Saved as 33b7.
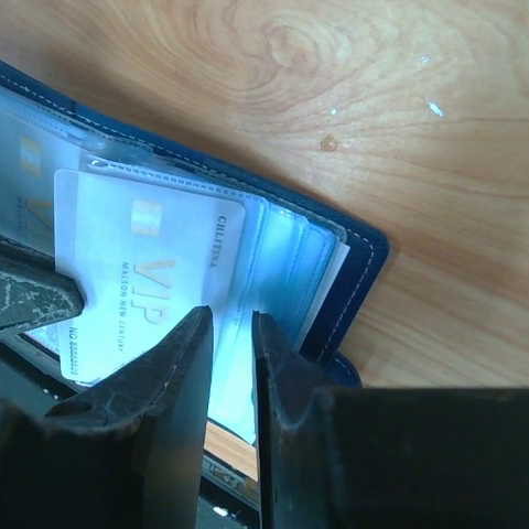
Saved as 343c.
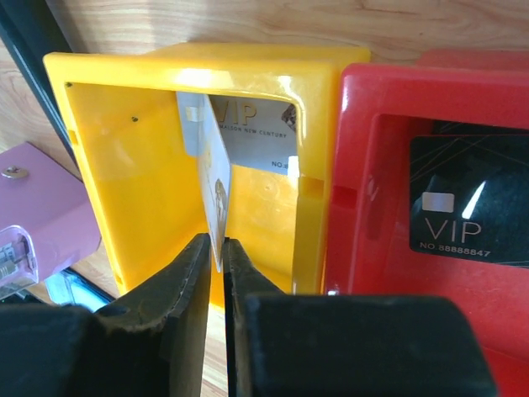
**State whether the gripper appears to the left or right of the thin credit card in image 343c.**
Left

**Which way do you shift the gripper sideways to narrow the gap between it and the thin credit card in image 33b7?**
Left

